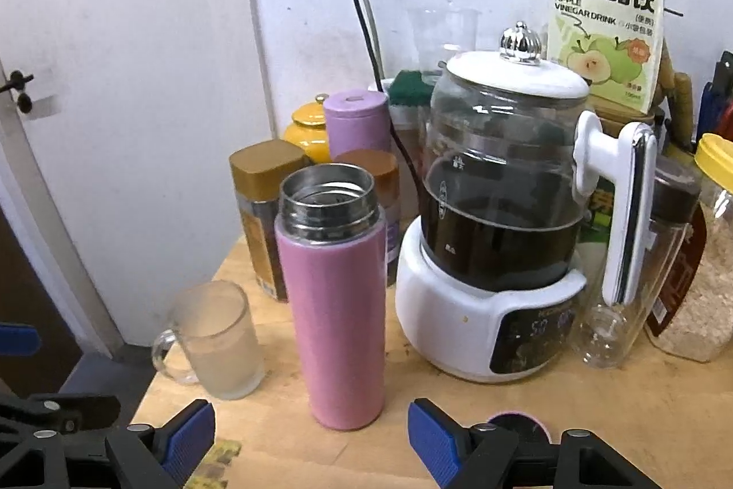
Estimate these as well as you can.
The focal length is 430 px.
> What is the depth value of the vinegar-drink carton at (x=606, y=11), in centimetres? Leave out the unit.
22.9
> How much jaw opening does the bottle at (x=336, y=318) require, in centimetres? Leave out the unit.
5.8
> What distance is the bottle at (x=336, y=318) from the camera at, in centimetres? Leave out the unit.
25.0
